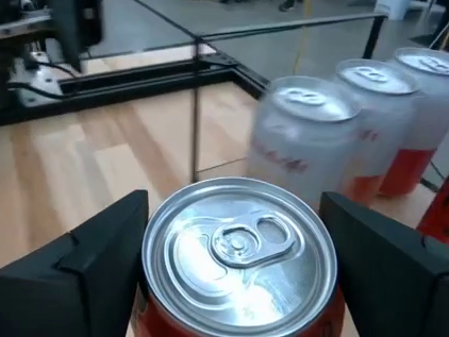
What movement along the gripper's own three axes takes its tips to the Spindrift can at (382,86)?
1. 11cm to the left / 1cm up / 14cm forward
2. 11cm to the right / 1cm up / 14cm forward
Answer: 2. 11cm to the right / 1cm up / 14cm forward
